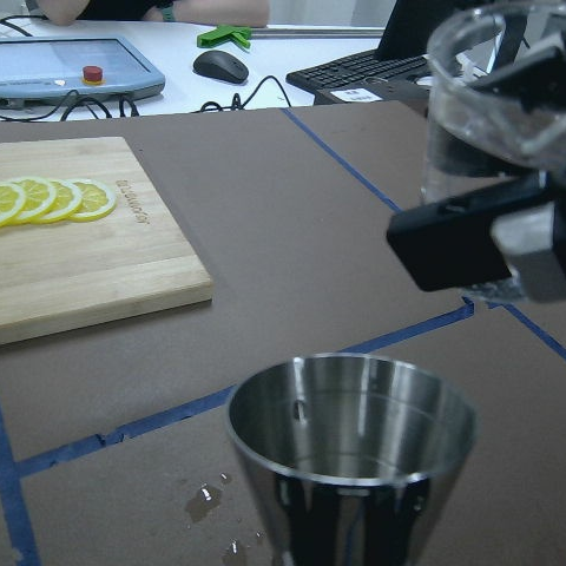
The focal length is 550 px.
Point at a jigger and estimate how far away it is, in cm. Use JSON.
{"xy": [354, 442], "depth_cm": 16.1}
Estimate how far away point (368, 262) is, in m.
0.490
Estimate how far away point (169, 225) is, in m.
0.448
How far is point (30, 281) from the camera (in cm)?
37.0
